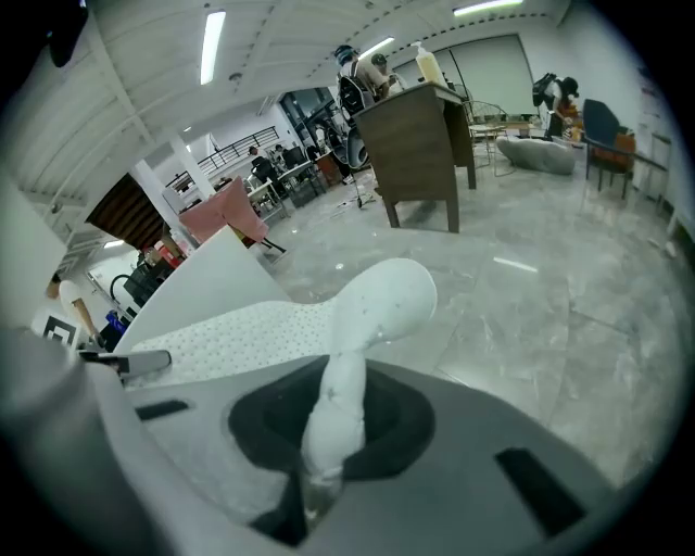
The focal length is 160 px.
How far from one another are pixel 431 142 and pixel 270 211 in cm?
314.5

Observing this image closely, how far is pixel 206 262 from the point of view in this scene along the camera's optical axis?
0.45m

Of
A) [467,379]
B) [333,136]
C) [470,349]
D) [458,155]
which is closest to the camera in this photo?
[467,379]

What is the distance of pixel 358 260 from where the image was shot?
100.8 centimetres

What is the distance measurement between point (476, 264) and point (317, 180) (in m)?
3.73

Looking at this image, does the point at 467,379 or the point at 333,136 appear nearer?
the point at 467,379

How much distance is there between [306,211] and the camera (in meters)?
2.75

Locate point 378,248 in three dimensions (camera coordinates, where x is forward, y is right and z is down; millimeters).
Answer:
(1012, 248, -182)

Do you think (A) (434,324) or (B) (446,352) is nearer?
(B) (446,352)

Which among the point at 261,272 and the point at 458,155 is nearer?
the point at 261,272

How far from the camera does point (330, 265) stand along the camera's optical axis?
1.10 metres

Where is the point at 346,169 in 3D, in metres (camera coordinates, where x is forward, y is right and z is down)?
(3.381, 0.178, -2.459)

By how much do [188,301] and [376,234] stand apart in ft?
3.69

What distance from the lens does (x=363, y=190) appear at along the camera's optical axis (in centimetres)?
220.1

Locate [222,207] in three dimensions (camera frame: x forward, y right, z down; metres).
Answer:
(1.089, -0.932, -0.550)

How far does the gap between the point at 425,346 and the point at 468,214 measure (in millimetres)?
922

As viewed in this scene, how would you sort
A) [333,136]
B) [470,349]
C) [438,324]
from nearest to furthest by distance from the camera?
[470,349], [438,324], [333,136]

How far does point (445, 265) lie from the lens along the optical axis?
26.93 inches

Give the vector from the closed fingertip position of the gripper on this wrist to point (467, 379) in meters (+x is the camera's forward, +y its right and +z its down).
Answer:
(0.250, 0.377, 0.244)

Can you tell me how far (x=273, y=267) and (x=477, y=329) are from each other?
1.56 m

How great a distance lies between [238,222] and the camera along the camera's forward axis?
4.128 ft

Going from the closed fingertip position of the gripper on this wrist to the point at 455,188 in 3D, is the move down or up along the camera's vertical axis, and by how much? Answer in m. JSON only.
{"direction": "up", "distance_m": 0.480}

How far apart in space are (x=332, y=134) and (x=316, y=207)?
168.5 cm

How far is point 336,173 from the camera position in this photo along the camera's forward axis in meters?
3.52

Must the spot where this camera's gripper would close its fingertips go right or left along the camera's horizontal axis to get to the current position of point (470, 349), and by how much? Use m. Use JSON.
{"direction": "right", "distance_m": 0.419}

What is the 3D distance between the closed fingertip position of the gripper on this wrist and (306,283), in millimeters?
979

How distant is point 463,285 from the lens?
575mm
